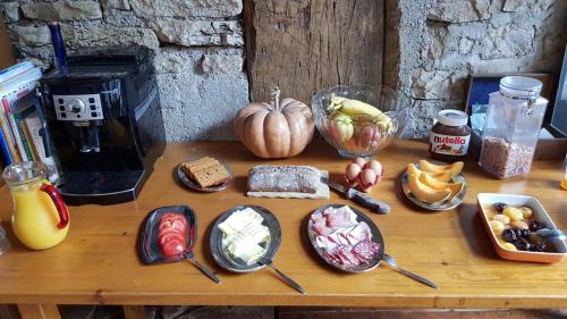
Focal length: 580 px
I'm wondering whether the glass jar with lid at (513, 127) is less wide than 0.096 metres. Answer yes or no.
No

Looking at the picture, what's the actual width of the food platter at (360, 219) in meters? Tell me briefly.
I'd say 0.18 metres.

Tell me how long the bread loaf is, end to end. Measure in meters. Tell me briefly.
Roughly 0.18 metres.

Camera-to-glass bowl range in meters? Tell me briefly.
Roughly 1.54 metres from the viewpoint.

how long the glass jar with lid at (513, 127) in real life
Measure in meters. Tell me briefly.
Somewhere around 0.26 metres.

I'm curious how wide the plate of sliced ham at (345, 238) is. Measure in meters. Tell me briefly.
Probably around 0.18 metres.

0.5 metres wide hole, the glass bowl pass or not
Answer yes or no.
Yes

